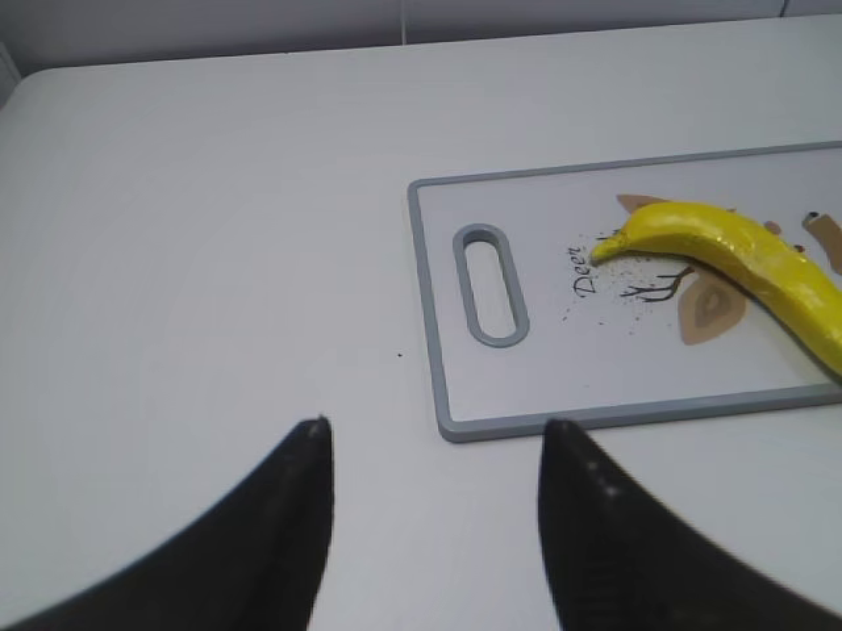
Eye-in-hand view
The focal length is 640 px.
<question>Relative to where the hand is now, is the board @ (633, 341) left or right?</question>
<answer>right</answer>
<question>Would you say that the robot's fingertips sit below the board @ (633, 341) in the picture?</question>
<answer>yes</answer>
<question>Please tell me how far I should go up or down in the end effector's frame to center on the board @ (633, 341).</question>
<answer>down: 9.6 cm</answer>
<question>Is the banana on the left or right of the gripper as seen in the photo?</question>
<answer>right</answer>
